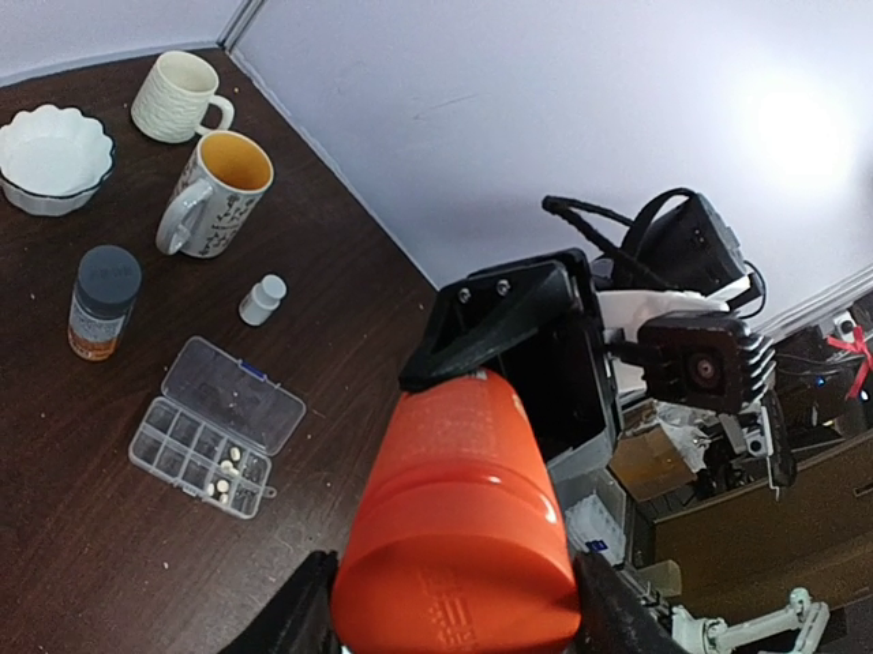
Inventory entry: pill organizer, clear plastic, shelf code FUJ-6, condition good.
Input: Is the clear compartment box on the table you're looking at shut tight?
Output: No, the clear compartment box is lying open.
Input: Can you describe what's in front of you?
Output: A dark wooden table holds a white scalloped bowl, two mugs, a dark-capped bottle, a small white bottle and an open pill organizer, while a large orange-red object is right in front of my camera between black gripper parts.
Input: How much does the wrist need to advance for the fingertips to be even with the dark-capped bottle seen at (102, 300)? I need it in cm. A rough figure will do.
Output: 18 cm
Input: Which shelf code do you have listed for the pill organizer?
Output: FUJ-6
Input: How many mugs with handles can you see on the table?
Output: Two mugs
